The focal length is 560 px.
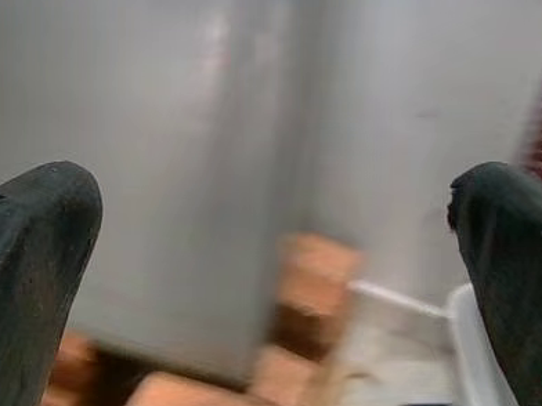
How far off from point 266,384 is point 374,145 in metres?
0.434

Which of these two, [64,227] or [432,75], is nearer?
[64,227]

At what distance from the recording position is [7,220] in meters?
0.071

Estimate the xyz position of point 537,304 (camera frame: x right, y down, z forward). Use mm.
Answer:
(36, 14, 80)

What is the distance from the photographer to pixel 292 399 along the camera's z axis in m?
0.781

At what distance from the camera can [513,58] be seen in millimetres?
842

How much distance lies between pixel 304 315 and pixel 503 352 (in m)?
0.831

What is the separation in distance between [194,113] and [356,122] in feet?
1.526

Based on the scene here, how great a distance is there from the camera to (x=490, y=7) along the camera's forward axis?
0.824 m

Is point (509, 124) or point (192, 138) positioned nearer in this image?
point (192, 138)

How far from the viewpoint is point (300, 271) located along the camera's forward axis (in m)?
0.965

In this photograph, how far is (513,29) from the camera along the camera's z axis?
2.715ft

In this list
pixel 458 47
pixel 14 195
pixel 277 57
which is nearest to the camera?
pixel 14 195

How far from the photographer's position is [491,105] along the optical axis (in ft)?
2.881

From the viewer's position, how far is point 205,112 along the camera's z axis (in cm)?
55.0

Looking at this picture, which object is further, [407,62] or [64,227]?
[407,62]

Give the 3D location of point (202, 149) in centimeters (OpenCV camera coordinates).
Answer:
(-7.1, -5.5, 57.3)

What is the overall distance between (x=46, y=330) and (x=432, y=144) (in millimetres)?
910

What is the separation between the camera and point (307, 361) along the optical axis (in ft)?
2.828

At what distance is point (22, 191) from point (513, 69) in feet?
2.913

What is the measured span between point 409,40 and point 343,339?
1.732 ft

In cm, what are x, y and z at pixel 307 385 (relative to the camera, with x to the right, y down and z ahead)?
(4.8, 24.9, 79.6)

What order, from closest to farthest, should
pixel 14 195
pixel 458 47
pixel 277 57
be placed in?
pixel 14 195 → pixel 277 57 → pixel 458 47
